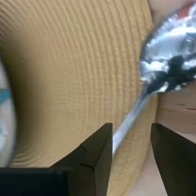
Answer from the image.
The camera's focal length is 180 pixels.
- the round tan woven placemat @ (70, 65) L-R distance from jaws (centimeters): 4.7 to the left
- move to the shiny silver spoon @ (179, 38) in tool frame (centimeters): 2.5 to the right; 5.4 up; 0.6 forward
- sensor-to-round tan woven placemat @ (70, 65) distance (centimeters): 14.4
